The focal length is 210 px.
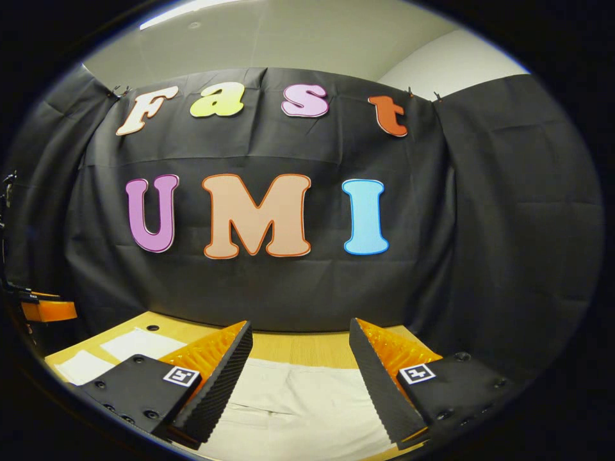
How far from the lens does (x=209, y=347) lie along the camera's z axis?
0.319ft

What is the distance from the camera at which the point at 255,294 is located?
646 mm

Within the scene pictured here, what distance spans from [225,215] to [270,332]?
49.7 centimetres

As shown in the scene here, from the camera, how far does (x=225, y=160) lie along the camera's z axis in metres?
0.633

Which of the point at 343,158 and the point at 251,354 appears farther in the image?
the point at 343,158

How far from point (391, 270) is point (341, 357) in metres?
0.387

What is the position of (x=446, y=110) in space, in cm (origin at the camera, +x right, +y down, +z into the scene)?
(79.5, -78.0, 76.5)

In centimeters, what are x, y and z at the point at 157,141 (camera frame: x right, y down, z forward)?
(-59.0, -40.9, 58.3)

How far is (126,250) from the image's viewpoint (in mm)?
548

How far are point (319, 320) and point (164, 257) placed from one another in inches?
23.90

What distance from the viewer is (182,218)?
1.945 feet

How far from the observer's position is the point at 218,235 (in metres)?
0.614

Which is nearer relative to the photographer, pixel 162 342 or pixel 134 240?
pixel 162 342

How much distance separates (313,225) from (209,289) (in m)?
0.437

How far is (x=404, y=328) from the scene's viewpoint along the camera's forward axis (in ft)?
2.193

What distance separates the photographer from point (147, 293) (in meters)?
0.589

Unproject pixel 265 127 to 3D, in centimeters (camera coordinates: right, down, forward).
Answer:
(-15.4, -44.1, 67.6)

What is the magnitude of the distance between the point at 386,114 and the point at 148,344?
139.0 cm

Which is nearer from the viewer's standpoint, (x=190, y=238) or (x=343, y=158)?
(x=190, y=238)

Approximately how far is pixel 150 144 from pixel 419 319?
1.410m

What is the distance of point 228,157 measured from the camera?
63.5 cm
